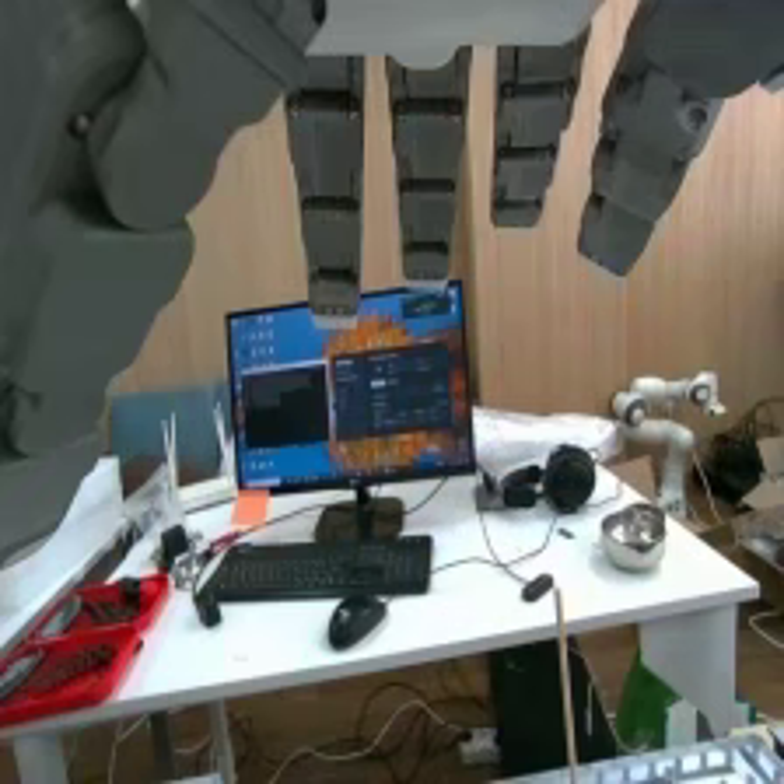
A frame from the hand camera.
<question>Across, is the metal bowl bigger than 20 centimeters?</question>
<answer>Nope.</answer>
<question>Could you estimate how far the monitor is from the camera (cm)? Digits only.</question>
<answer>107.5</answer>
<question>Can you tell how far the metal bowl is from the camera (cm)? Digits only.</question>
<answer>83.5</answer>
